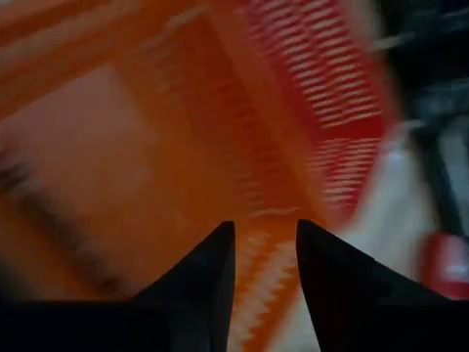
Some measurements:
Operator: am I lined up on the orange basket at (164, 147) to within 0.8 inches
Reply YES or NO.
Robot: NO
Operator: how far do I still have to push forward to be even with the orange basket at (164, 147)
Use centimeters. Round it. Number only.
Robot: 7
